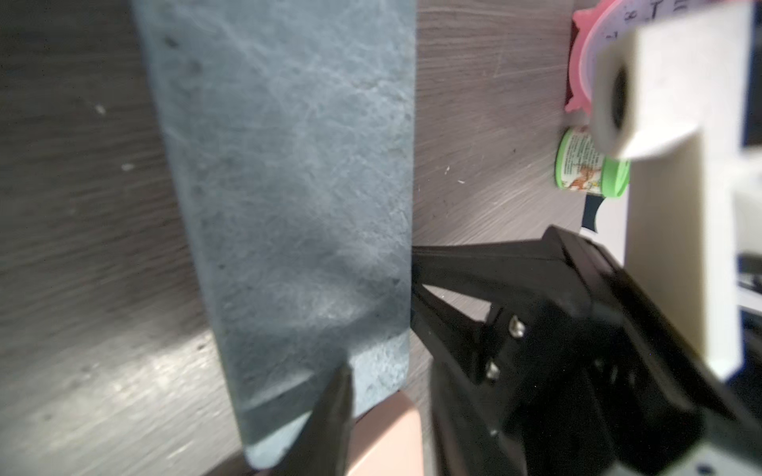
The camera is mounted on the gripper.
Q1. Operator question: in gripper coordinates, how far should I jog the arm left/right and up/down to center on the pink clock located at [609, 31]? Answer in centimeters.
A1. Move the gripper 18.4 cm to the right and 12.7 cm up.

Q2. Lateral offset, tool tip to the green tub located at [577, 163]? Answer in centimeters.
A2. 18.9 cm to the right.

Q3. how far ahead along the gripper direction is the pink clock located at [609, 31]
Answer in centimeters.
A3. About 20.1 cm along the axis.

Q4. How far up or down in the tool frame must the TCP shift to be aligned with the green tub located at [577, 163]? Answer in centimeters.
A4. In gripper coordinates, the vertical correction needed to align with the green tub located at [577, 163] is 2.6 cm up.

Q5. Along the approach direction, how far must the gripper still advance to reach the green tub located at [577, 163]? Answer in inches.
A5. Approximately 7.8 in.

